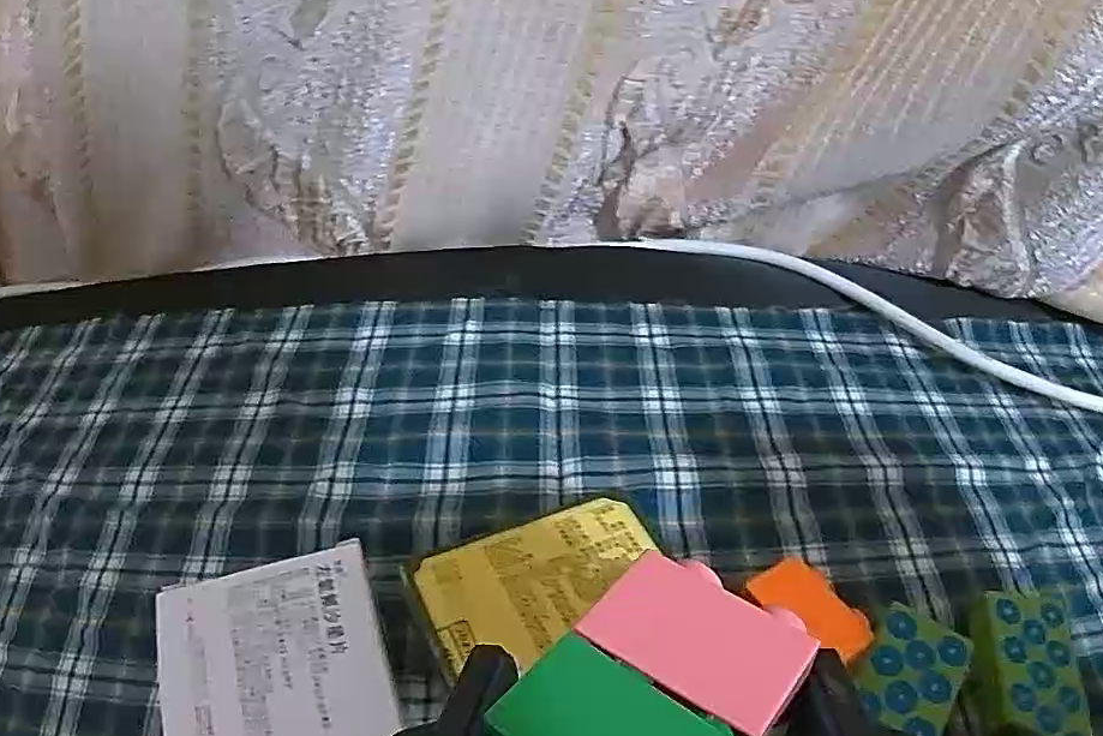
**In this photo, with respect to the checked cloth located at column 49, row 500, does the yellow-faced box located at column 529, row 590 appear left or right?**
right

**Quick one: is the yellow-faced box located at column 529, row 590 farther from the lens than the pink block located at column 703, row 638, or closer?**
farther

**To put the checked cloth located at column 49, row 500 where the pink block located at column 703, row 638 is, should it go right or left in the photo?**
right

**The pink block located at column 703, row 638 is the goal; which way does the checked cloth located at column 49, row 500 move relative to the camera: farther or closer?**
closer

**Moving the pink block located at column 703, row 638 toward the checked cloth located at column 49, row 500: up or down, as seen in the picture?**
up

